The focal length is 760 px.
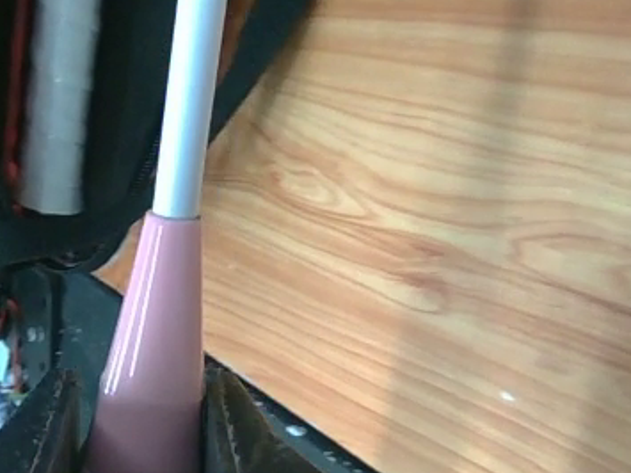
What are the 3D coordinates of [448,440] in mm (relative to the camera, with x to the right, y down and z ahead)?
(33, 52, 204)

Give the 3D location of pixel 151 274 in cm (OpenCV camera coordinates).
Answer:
(-2.4, 0.6, 11.2)

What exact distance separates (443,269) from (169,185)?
10.6 cm

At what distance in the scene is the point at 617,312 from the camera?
0.556 ft

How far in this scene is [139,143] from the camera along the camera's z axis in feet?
0.882

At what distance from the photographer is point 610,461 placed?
172 mm

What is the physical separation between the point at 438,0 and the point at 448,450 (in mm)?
112

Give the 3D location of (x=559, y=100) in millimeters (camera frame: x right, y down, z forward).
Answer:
(49, -28, 177)

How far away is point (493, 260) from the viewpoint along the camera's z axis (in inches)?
7.53

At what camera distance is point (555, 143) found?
0.585 feet

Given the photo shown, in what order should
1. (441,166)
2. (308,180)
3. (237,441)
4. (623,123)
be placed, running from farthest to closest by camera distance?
(308,180), (441,166), (623,123), (237,441)

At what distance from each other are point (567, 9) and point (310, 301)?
109 millimetres

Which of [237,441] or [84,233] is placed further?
[84,233]

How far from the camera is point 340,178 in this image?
0.231 metres

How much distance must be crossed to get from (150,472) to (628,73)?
12.0 centimetres

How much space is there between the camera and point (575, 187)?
175 millimetres

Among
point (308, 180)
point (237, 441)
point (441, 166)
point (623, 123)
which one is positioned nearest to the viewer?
point (237, 441)

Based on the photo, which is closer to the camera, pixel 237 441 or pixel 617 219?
pixel 237 441

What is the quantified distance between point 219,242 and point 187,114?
17.3 cm

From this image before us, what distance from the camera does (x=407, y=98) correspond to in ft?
0.686

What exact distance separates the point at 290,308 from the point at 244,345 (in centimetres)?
3.2

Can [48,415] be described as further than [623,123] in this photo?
No

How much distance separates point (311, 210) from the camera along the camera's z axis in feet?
0.790
